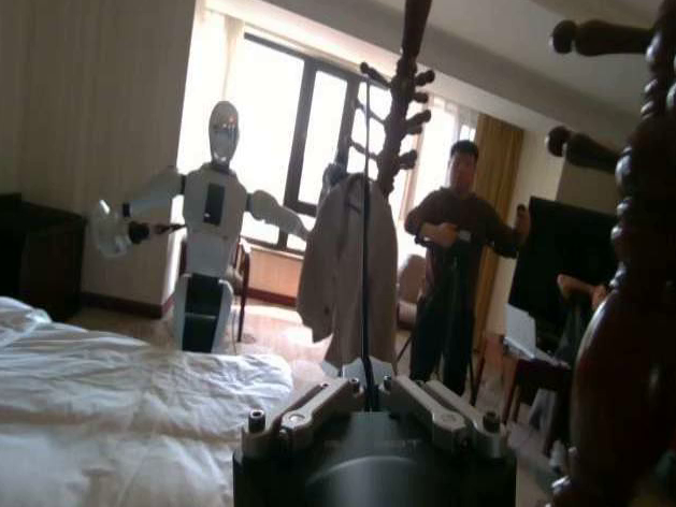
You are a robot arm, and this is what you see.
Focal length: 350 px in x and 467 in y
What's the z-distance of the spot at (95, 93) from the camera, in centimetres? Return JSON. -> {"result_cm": 294}
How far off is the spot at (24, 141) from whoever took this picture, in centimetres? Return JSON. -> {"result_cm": 283}
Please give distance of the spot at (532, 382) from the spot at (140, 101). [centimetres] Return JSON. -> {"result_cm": 373}
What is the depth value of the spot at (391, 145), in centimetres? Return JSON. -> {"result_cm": 117}
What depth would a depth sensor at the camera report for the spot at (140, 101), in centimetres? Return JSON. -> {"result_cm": 304}
